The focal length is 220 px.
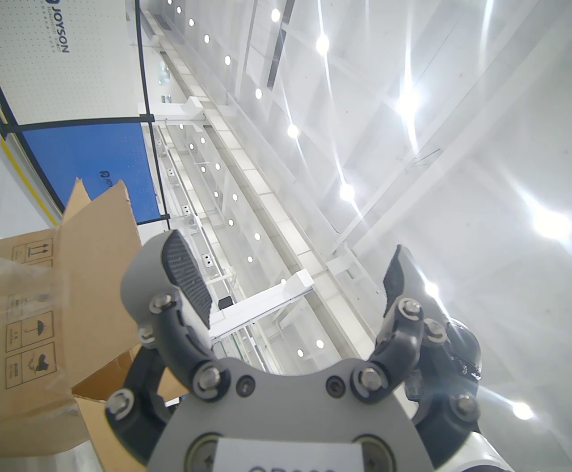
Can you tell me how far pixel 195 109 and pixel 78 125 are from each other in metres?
4.765

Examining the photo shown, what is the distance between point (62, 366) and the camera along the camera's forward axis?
7.36 inches

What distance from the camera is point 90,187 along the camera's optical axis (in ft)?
6.902

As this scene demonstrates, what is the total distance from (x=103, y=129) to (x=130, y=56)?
0.661 m

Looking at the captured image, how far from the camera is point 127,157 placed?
2.049 meters

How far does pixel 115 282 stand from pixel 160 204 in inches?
116.38

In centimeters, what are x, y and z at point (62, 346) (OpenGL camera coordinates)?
(-22.8, -11.0, -19.4)

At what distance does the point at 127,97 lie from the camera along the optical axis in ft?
5.647

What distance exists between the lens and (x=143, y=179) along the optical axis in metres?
2.286

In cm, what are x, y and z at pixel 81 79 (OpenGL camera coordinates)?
(-162.9, 120.9, -149.6)

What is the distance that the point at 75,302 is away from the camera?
210 mm

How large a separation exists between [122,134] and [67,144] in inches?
17.86

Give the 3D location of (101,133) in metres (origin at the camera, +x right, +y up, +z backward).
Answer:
(-1.710, 0.913, -1.811)

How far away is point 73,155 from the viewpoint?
183.2 cm

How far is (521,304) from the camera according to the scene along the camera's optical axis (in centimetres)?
212.9

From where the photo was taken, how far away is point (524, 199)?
190.4cm

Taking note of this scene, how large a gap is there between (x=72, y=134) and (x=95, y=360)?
8.229 feet
